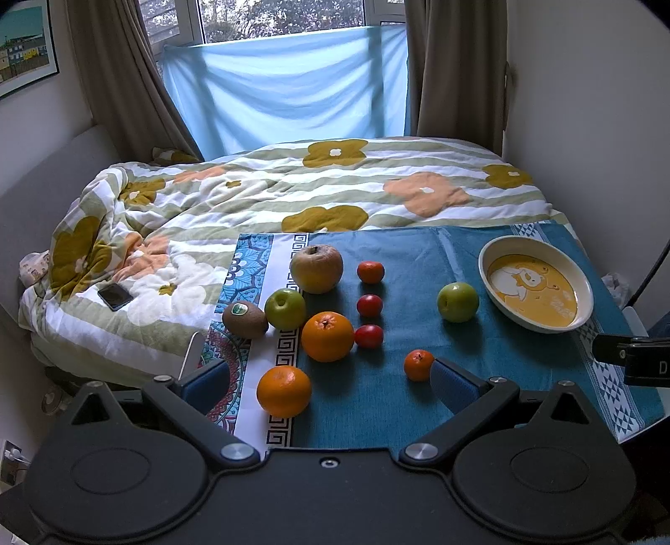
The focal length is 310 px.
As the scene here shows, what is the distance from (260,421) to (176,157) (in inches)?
65.23

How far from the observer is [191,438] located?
0.213ft

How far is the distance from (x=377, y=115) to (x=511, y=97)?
0.744 meters

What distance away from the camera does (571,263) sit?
399mm

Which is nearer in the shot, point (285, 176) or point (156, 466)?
point (156, 466)

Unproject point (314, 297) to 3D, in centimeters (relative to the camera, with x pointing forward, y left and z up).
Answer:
(44.4, 2.1, -0.9)

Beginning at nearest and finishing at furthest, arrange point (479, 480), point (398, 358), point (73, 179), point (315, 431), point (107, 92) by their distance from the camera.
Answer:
point (479, 480) → point (315, 431) → point (398, 358) → point (73, 179) → point (107, 92)

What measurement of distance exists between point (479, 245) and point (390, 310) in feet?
0.725

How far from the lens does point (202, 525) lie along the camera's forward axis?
39 mm

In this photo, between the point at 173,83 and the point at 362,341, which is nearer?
the point at 362,341

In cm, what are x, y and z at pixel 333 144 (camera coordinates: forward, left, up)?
(128.5, -1.5, 65.2)

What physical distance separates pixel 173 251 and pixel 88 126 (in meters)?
1.121

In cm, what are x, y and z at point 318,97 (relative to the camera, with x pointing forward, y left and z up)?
(142.9, 6.0, 102.5)

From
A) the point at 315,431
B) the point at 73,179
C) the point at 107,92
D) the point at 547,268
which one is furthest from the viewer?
the point at 107,92

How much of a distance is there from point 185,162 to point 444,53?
1462mm

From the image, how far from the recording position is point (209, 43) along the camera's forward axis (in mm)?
1149

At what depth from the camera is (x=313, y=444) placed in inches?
11.61

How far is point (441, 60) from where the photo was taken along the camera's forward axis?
1119 mm

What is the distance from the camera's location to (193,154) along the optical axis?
154.4 centimetres

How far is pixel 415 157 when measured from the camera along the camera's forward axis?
1.150m

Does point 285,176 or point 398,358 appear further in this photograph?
point 285,176

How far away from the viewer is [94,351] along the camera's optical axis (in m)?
0.649

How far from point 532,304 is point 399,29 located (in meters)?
1.565
